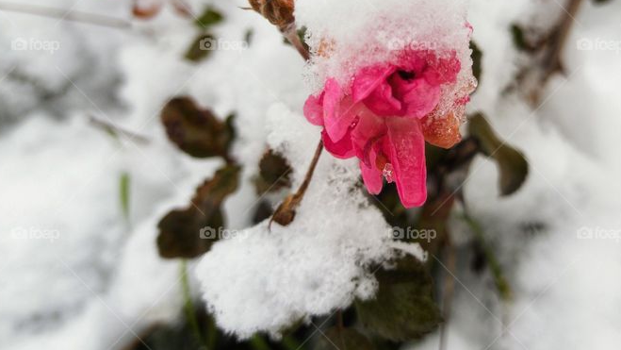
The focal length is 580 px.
How about the small pink flower at pixel (390, 120), does it exceed 0.02 m across? True or false? Answer: true
